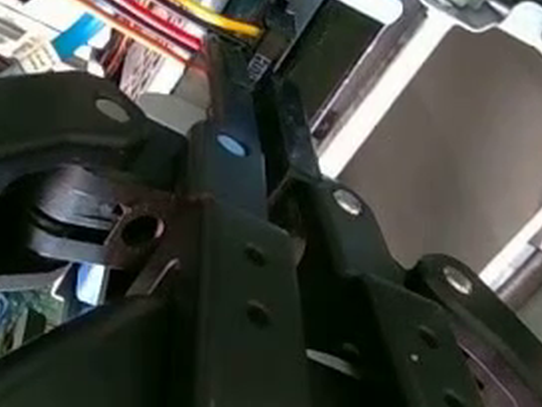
point (495, 182) depth (from camera): 8.3 inches
point (114, 212) depth (from camera): 4.4 inches
point (152, 372) depth (from camera): 3.2 inches
point (485, 216) depth (from camera): 8.2 inches
point (144, 20) depth (from camera): 5.9 inches
point (166, 158) depth (from camera): 4.7 inches
